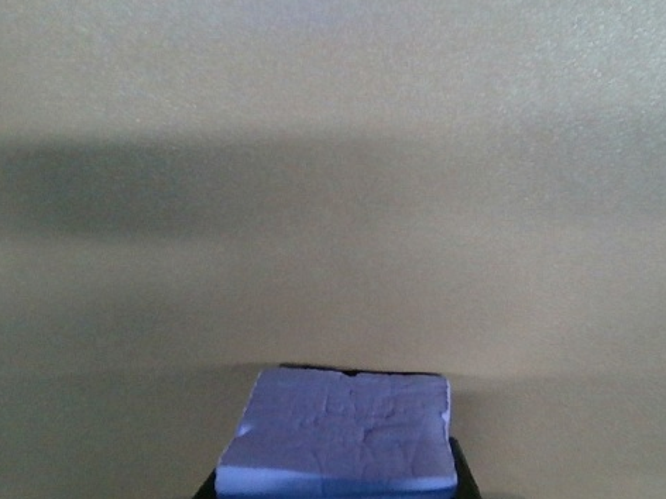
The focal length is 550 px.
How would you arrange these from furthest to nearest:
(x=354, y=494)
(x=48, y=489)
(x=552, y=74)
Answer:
1. (x=48, y=489)
2. (x=552, y=74)
3. (x=354, y=494)

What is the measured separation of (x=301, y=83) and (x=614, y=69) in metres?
0.086

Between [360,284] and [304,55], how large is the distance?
0.068 meters

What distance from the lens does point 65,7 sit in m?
0.160

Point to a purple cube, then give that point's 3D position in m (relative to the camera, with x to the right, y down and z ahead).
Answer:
[337,463], at (0.001, 0.048, 0.122)

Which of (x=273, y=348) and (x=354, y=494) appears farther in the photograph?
(x=273, y=348)

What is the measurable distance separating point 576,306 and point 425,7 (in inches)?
3.83

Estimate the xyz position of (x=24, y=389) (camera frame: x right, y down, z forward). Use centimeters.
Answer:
(-10.4, 4.8, 19.3)

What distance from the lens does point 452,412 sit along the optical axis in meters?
0.174

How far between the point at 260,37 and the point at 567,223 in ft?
0.336

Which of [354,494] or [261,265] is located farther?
[261,265]

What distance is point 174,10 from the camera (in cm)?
15.6

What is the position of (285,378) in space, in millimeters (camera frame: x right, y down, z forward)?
(-14, 38, 163)

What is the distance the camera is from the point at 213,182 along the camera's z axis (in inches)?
6.54

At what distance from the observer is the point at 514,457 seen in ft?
0.575

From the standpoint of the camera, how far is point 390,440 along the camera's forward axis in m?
0.131

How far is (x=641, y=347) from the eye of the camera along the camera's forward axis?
0.161 metres

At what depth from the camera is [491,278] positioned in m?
0.162
